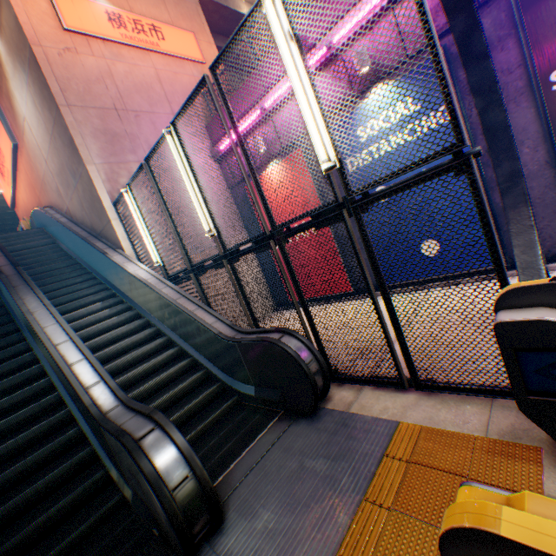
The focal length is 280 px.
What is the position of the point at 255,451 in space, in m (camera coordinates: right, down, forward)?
(-0.28, 2.20, 3.54)

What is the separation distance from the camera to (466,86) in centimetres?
521

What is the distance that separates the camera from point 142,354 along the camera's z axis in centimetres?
557

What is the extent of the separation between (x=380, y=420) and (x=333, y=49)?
742cm

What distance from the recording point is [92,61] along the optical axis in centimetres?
767

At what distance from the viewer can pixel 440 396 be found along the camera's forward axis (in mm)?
3244

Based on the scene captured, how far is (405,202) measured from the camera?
21.1 feet

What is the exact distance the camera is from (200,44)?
34.4 feet

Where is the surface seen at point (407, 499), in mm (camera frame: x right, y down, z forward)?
(1067, 1823, 2283)

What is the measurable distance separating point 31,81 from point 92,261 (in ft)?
16.6

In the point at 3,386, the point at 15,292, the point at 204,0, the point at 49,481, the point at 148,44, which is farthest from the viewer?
the point at 204,0

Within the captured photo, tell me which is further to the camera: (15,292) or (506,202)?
(15,292)

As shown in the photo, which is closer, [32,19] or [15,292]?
[15,292]

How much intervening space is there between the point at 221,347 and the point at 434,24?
705cm

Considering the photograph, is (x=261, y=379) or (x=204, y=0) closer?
(x=261, y=379)

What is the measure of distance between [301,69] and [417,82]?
157 inches

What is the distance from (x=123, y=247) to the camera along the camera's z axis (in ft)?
24.1

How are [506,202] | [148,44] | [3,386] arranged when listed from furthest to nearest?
[148,44] > [3,386] > [506,202]

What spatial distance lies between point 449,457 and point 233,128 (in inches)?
177

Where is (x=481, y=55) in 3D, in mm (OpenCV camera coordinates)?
(2795, -3058, 3814)

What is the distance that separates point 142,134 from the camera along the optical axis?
326 inches

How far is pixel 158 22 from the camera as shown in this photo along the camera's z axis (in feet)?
30.5

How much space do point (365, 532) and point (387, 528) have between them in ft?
0.56
